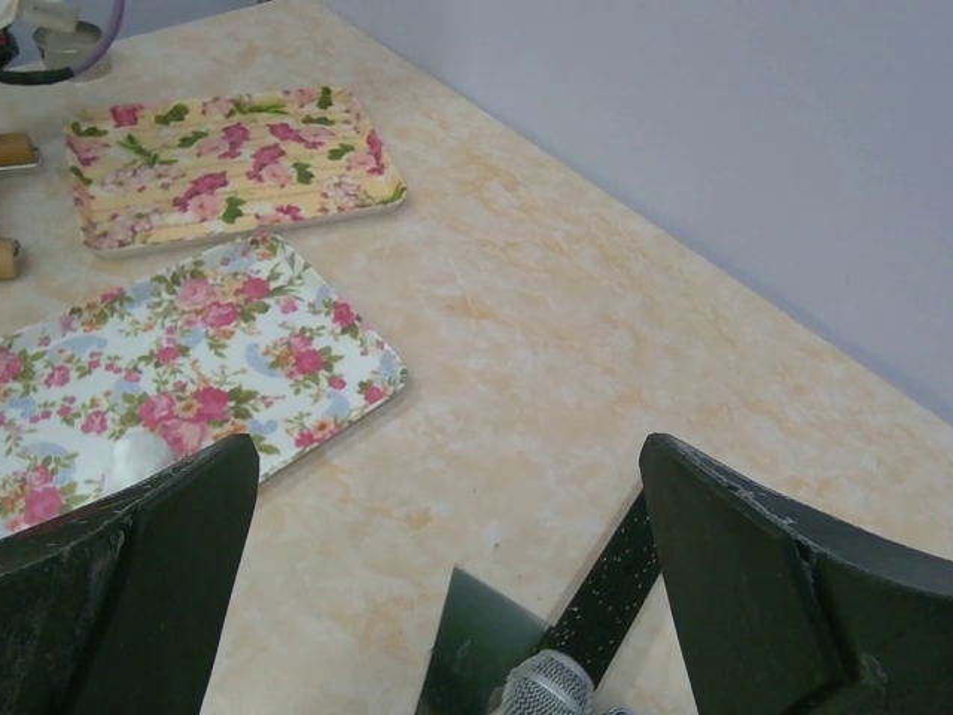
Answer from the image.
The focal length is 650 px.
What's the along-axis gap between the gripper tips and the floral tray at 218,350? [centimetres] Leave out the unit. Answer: 25.6
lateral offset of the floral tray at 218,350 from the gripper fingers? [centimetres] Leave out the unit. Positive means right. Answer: -19.2
